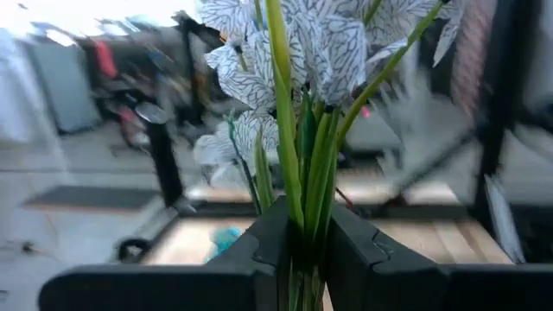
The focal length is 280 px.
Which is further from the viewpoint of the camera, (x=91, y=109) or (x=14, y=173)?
(x=91, y=109)

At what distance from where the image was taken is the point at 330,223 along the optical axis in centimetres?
8.4

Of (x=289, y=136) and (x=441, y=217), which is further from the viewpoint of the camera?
(x=441, y=217)

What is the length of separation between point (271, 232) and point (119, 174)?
3.718 m

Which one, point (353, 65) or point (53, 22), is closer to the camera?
point (353, 65)

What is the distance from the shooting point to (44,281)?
1747mm

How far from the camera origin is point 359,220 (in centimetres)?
8.2

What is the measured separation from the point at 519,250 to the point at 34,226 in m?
3.149

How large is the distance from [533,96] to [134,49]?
13.562ft

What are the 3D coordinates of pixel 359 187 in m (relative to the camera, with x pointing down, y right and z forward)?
(0.083, 0.226, 0.781)

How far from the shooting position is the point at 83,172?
11.244 feet

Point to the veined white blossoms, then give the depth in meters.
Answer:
[294, 43], 0.086 meters

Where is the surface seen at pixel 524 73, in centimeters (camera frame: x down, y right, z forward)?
(-15.0, 43.6, 49.2)

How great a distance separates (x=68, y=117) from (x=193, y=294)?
5617 millimetres

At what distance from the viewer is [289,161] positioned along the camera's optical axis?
9.0 cm

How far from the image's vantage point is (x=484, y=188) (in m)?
0.581

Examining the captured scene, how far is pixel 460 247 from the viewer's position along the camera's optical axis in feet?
1.791

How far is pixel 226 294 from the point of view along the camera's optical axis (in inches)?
1.42
